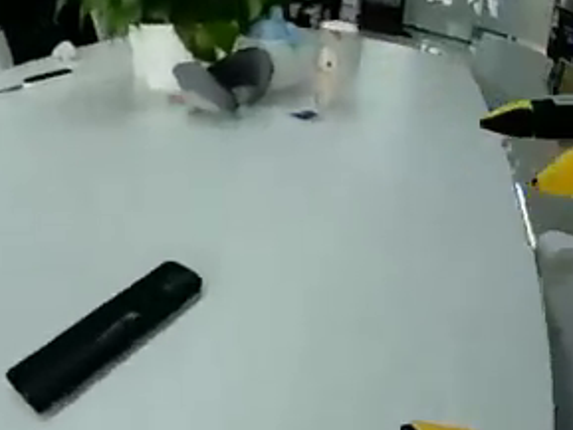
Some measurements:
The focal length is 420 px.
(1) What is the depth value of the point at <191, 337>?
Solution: The point at <191, 337> sits about 10 in away.
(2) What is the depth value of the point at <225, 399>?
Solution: The point at <225, 399> sits about 9 in away.
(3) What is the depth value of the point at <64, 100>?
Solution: The point at <64, 100> sits about 26 in away.
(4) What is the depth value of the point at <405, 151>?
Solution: The point at <405, 151> sits about 22 in away.
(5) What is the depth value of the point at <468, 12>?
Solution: The point at <468, 12> sits about 213 in away.
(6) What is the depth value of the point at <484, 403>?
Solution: The point at <484, 403> sits about 9 in away.
